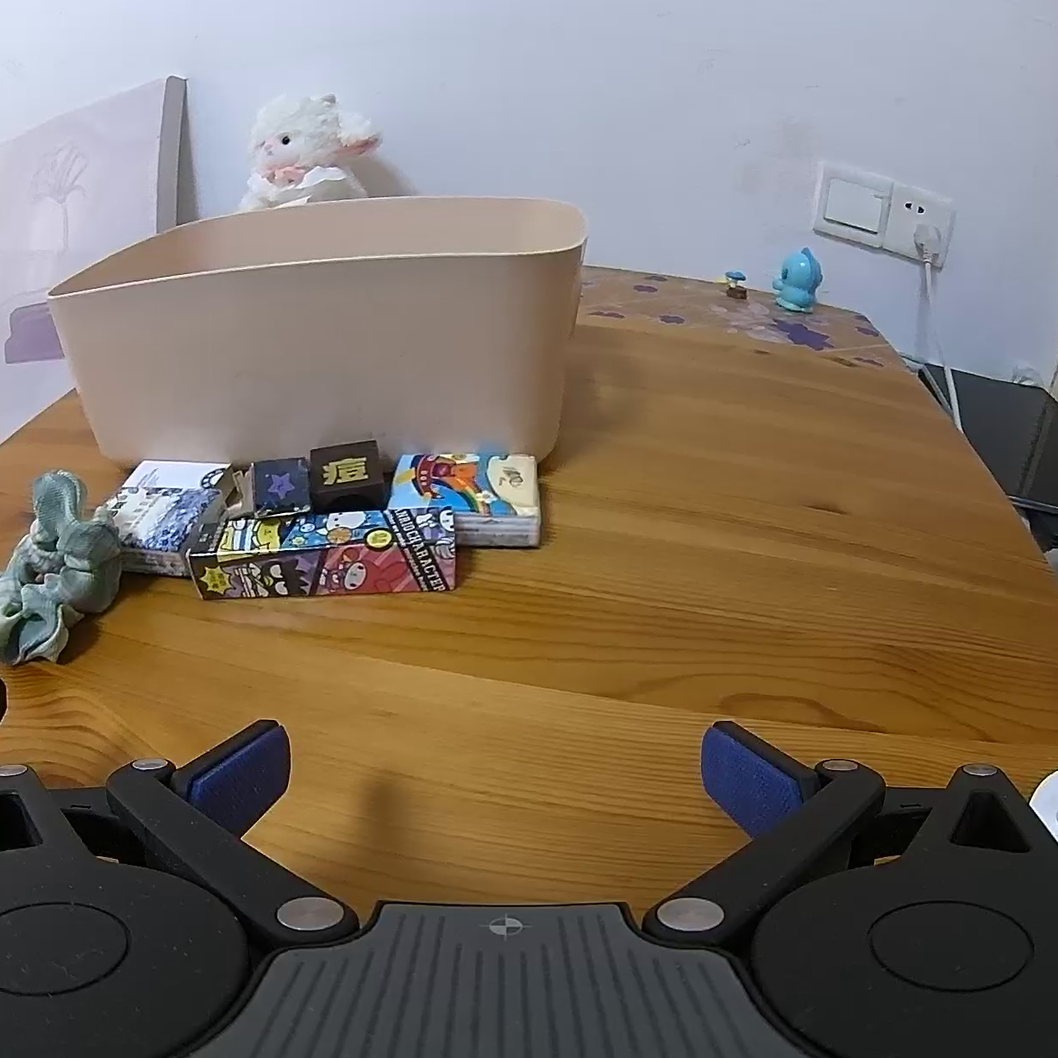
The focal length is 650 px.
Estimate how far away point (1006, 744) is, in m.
0.192
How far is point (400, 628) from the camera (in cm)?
24.2
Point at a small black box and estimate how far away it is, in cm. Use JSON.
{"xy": [343, 476], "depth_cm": 26.7}
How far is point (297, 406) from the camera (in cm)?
28.3
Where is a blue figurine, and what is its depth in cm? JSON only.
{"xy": [798, 281], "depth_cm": 56.9}
